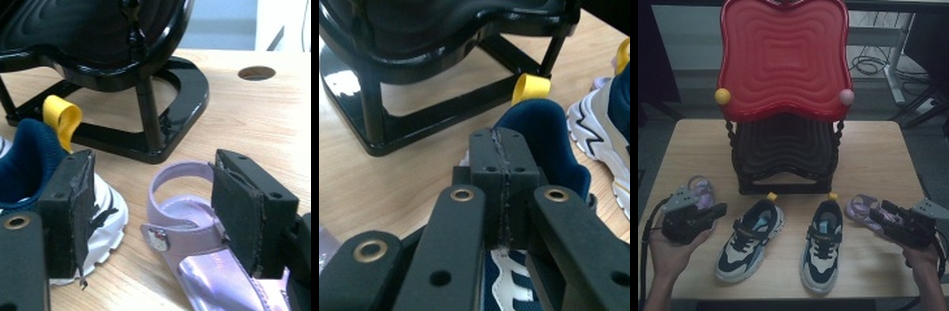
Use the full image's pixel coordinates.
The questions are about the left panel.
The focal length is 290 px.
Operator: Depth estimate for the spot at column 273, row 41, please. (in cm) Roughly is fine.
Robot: Close to 193 centimeters.
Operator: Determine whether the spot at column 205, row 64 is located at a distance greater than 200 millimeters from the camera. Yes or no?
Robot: yes
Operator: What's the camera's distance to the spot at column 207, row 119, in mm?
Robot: That's 344 millimeters.
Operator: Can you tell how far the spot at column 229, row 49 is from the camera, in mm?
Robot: 1724 millimeters.
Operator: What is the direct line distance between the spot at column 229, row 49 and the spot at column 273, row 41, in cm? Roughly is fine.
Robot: Best guess: 42 centimeters.
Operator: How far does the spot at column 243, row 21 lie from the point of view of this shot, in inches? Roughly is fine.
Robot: Depth: 63 inches.
